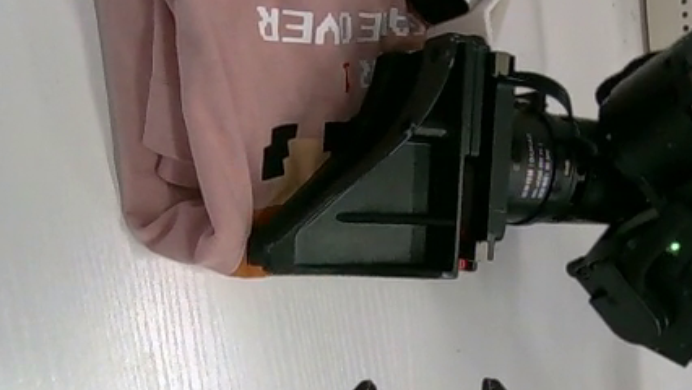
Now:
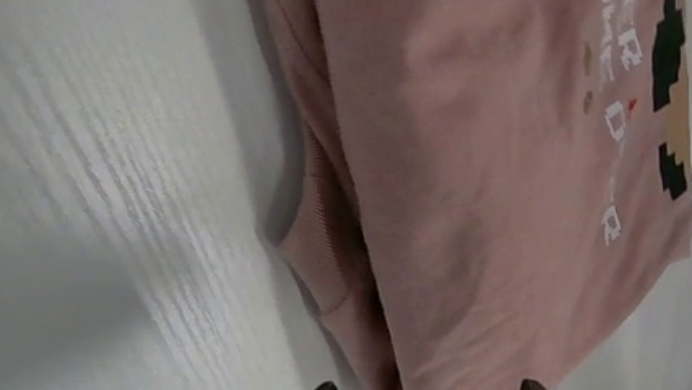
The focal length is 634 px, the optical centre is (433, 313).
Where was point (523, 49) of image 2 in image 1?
hidden
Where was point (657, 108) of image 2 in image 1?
hidden
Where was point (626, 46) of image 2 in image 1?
hidden
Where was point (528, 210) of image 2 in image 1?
hidden
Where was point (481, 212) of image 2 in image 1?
hidden
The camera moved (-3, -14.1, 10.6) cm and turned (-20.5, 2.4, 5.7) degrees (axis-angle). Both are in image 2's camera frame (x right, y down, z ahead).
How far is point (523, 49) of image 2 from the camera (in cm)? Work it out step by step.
Match in image 1: hidden, so can't triangulate
Depth by eye ~ 17.0 cm
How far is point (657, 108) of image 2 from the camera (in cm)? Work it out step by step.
Match in image 1: hidden, so can't triangulate
Depth by eye ~ 25.3 cm
